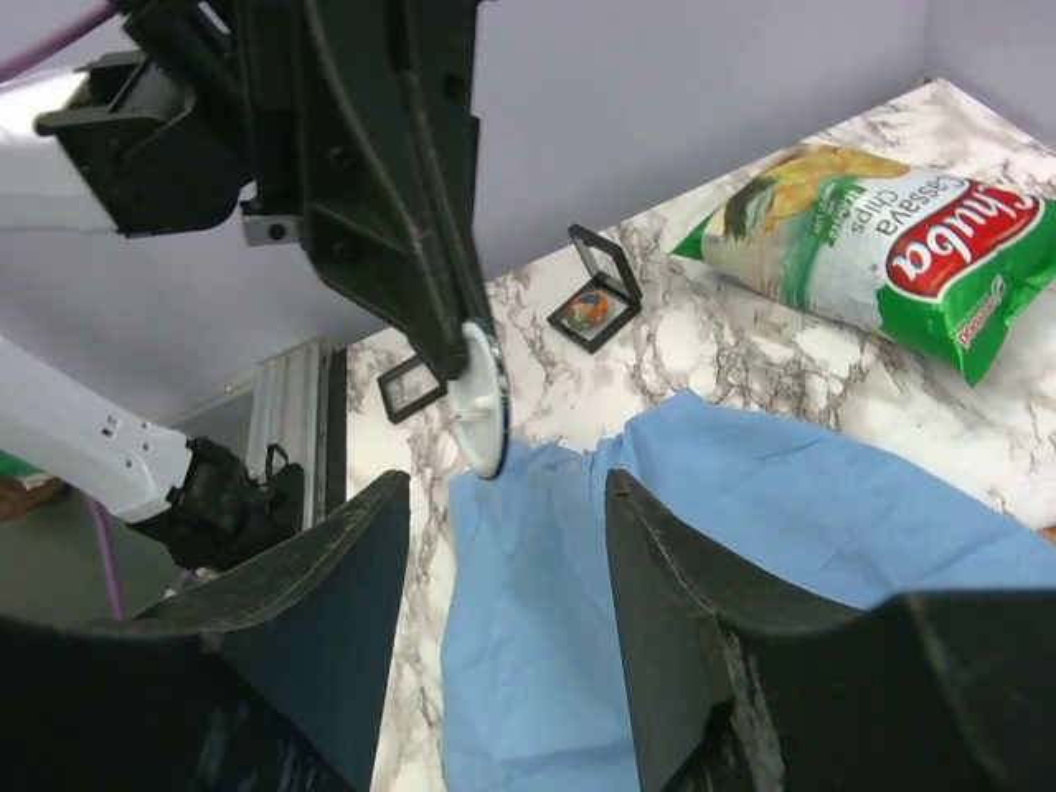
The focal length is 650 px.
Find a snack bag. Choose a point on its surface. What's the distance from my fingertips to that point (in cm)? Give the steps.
Where the fingertips would meet: pixel (505, 485), depth ≈ 14.9 cm
Snack bag: pixel (921, 256), depth ≈ 43.9 cm
Forward = object depth - fingertip depth = 43.9 - 14.9 = 29.0 cm
Right of the fingertips ≈ 27.3 cm
Down from the fingertips ≈ -11.8 cm
Distance = √(forward² + right² + down²) = √(29.0² + 27.3² + (-11.8)²) = 41.5 cm
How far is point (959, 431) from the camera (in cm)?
44.5
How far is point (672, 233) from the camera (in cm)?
67.3
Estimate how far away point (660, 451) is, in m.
0.359
